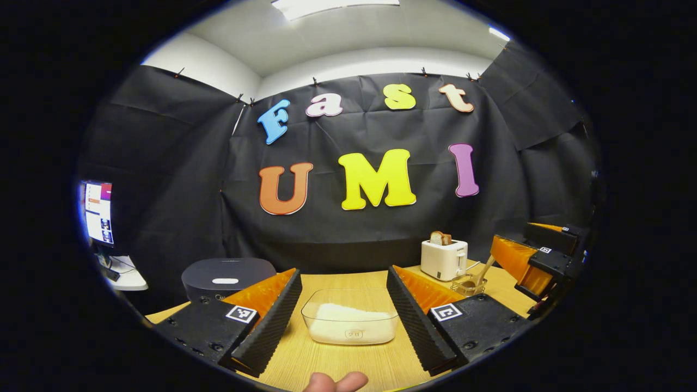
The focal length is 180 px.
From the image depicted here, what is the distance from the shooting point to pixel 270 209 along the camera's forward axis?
0.82m

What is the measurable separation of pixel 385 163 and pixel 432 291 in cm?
71.1

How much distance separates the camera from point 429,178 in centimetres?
70.1

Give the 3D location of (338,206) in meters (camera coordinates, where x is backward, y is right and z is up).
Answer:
(-0.781, -0.039, -0.041)

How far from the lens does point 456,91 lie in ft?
2.22

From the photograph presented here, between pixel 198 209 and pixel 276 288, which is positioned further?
pixel 198 209

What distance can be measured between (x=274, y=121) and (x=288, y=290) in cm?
111.8

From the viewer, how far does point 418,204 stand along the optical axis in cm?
70.3

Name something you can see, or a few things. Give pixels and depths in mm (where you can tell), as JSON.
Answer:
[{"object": "wooden table", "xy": [381, 364]}, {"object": "clear chopstick holder", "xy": [468, 288]}, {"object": "wooden spoon", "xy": [486, 267]}, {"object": "dark rice cooker", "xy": [229, 277]}, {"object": "white toaster", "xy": [443, 259], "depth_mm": 499}, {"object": "monitor", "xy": [98, 212]}]

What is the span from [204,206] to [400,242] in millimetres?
1057

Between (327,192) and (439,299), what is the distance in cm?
74.4

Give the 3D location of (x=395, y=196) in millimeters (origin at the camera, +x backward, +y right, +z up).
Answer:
(-726, 209, 9)

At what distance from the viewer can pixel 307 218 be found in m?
0.80

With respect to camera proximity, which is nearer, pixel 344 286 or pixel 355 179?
pixel 344 286

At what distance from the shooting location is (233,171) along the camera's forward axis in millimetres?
877

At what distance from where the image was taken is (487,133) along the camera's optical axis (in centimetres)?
63.0

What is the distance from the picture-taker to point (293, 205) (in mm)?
816

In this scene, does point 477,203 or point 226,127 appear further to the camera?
point 226,127
